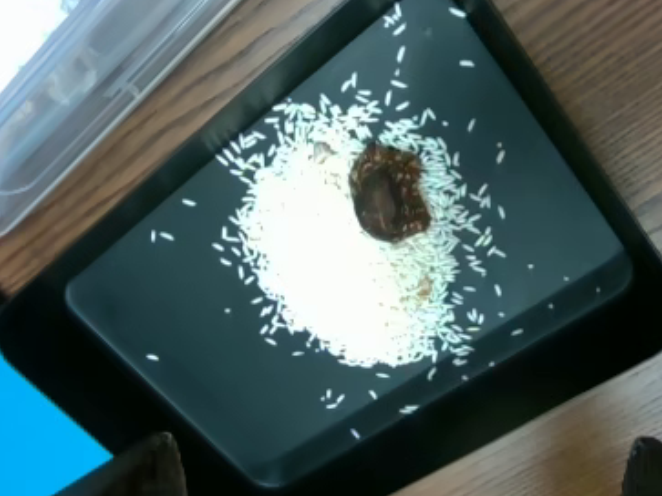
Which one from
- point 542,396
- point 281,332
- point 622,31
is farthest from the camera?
point 281,332

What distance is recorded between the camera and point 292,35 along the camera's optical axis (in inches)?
9.97

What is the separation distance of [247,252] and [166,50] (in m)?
0.097

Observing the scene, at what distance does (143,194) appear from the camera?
0.294 metres

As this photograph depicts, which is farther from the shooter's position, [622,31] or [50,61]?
[622,31]

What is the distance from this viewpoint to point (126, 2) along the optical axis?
172mm

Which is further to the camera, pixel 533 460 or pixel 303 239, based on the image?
pixel 533 460

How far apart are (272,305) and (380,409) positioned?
82mm

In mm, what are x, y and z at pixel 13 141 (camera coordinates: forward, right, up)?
(271, -135, 46)

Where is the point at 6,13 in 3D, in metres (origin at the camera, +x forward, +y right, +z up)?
(0.235, -0.120, 0.087)

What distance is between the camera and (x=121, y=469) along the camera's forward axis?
8.2 centimetres

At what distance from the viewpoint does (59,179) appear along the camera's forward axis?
0.299m

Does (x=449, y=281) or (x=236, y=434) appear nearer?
(x=449, y=281)

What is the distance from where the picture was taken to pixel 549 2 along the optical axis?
22.7cm

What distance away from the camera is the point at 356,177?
0.855 ft

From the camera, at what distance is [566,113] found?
0.736ft

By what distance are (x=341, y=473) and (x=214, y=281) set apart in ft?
0.420

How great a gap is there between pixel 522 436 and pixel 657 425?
71mm

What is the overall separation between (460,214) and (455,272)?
0.030 metres

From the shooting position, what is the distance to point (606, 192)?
0.791 feet

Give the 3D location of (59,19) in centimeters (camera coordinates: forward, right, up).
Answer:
(23.6, -10.2, 8.6)

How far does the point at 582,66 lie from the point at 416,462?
0.668ft

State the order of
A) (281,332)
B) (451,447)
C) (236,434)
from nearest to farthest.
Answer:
(451,447)
(281,332)
(236,434)
